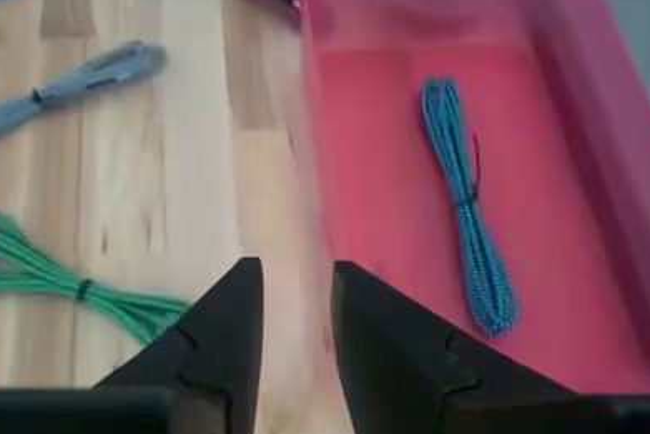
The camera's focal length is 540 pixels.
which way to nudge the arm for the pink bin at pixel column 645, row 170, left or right Right.
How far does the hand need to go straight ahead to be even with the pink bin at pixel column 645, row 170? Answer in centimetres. 18.7 centimetres.
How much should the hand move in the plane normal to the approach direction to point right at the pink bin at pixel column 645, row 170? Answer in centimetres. Right: 21.0 centimetres, down: 4.0 centimetres.
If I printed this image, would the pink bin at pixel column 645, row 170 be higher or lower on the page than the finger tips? Higher.
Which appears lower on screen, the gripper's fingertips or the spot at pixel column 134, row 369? The spot at pixel column 134, row 369.
